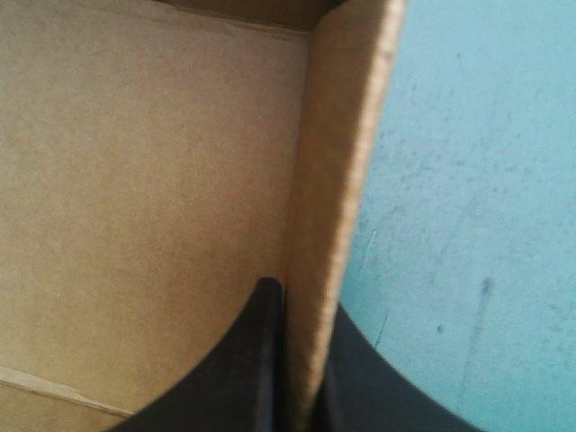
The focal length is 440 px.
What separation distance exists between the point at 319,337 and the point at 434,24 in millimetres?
266

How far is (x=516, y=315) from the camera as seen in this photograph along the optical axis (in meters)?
0.265

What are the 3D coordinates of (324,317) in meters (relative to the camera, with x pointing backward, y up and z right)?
(-0.083, -0.023, 0.007)

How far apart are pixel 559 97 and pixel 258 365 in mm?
285

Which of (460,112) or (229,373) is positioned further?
(460,112)

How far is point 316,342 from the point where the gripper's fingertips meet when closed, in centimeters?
3.9

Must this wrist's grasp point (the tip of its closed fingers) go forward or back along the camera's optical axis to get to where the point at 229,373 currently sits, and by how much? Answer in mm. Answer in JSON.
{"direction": "back", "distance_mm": 47}

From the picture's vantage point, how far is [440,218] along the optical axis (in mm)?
275

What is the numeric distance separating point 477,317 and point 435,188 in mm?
80

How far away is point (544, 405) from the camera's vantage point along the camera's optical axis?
0.845 ft

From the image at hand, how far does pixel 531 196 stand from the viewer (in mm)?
274

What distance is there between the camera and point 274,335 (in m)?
0.092

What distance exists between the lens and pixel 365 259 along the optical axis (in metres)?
0.275

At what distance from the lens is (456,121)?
28.4 cm

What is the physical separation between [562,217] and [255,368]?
26.0cm

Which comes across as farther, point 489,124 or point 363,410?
point 489,124

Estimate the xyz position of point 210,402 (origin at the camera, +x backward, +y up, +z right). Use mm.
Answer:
(-66, -31, -11)

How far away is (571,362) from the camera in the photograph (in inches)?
10.22

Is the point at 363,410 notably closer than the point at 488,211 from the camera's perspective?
Yes

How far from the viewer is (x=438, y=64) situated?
29.0 cm

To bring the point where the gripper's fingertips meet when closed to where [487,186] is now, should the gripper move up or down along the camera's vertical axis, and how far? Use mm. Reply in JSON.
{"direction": "up", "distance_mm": 37}

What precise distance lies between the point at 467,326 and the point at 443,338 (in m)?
0.016

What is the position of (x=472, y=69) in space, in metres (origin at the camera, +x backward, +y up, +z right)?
(-0.289, 0.081, 0.120)

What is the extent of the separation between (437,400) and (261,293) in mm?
204

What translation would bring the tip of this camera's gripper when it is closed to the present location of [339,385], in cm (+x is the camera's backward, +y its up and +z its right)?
(5.0, 0.1, 0.7)
